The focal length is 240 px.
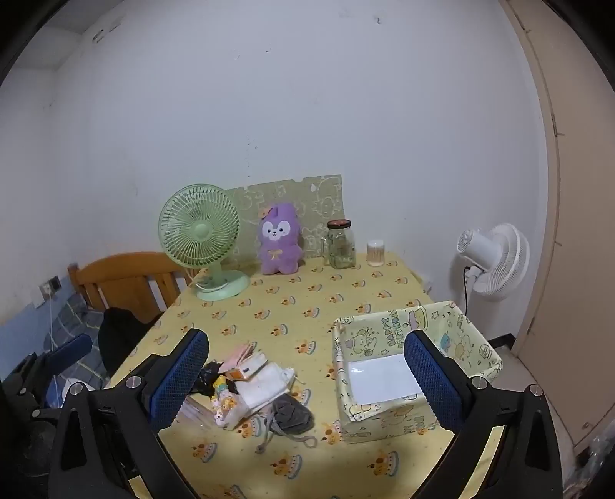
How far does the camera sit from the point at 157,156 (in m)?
0.699

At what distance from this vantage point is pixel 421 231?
79.1 cm

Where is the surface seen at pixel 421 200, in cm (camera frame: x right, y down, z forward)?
(41.3, -22.6, 74.9)

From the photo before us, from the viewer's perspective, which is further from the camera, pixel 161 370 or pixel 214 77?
pixel 214 77

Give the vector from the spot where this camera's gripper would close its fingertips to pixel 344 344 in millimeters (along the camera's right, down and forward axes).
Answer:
(58, 85, 210)

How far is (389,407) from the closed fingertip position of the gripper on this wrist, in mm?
139

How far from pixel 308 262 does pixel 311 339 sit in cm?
38.7

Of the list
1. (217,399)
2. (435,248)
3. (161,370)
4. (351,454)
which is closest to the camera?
(161,370)

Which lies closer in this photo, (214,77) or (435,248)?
(214,77)

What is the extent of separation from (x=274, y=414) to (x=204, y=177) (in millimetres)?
760

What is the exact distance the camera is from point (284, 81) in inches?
23.91

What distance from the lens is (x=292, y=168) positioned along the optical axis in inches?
28.70

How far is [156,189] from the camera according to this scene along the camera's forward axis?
747mm

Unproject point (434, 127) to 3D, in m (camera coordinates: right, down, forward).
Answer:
(0.453, -0.483, 0.642)

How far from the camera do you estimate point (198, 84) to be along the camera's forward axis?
598 mm

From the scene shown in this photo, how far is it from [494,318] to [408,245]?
0.737 m

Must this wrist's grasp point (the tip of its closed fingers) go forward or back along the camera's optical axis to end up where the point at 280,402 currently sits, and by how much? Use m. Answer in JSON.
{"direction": "forward", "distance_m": 0.122}

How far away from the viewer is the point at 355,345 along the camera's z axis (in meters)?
0.340

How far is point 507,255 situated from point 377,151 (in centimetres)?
56.1

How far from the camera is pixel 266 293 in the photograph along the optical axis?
0.643m

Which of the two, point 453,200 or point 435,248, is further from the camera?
point 435,248

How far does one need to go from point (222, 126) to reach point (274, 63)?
28.9 cm

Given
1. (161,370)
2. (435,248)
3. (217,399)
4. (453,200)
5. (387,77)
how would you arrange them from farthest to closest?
(435,248) → (453,200) → (387,77) → (217,399) → (161,370)

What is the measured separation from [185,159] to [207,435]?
824 mm

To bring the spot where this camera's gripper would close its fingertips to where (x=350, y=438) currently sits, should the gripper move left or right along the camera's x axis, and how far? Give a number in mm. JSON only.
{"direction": "right", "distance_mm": 52}

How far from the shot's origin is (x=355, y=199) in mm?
762

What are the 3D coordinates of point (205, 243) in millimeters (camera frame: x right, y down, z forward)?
(-244, -50, 542)
